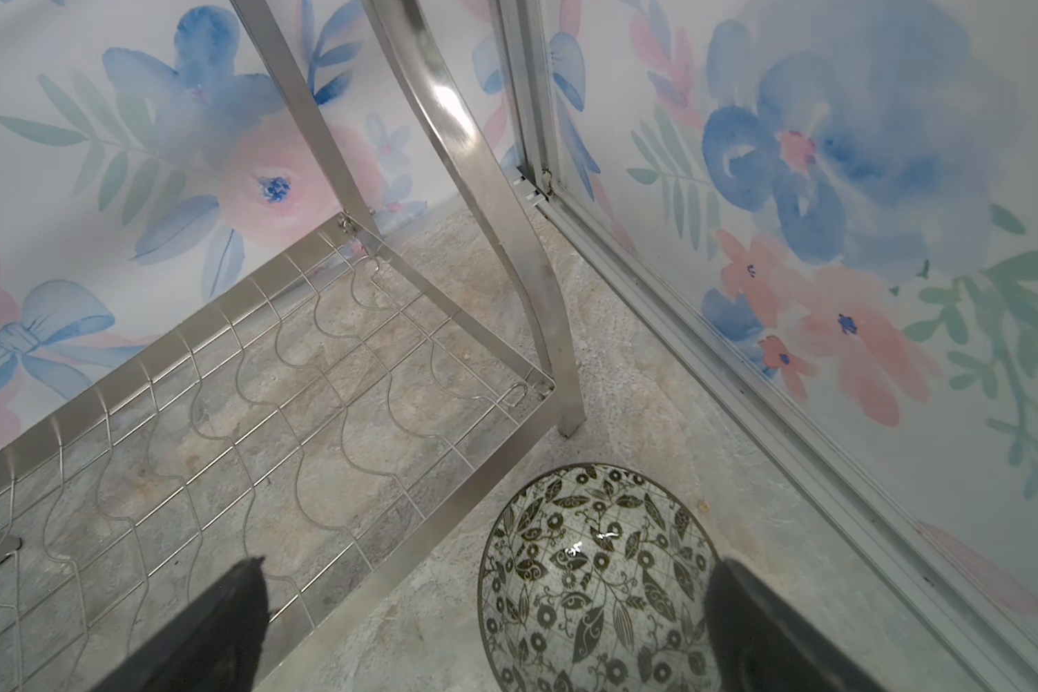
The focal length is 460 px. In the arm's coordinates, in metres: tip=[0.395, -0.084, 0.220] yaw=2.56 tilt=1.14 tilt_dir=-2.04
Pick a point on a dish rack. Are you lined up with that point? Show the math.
Dish rack: at (309, 429)
Spot straight below the gripper: (567, 654)
Gap right in the image ≈ -0.193 m
Gap up in the image ≈ 0.147 m
Image right, in the arm's axes = (cos(yaw), sin(yaw)) = (cos(2.56), sin(2.56)) = (-0.836, 0.549)
Image up, in the arm's axes = (-sin(yaw), cos(yaw)) = (-0.549, -0.836)
Move = gap right × image right + gap up × image up = -0.193 × (-0.836, 0.549) + 0.147 × (-0.549, -0.836) = (0.081, -0.229) m
Target = tip + move = (0.395, -0.084) + (0.081, -0.229) = (0.476, -0.313) m
Distance to move = √(0.081² + (-0.229)²) = 0.243 m
Lined up (within 0.02 m)? 0.243 ≥ 0.02, so no
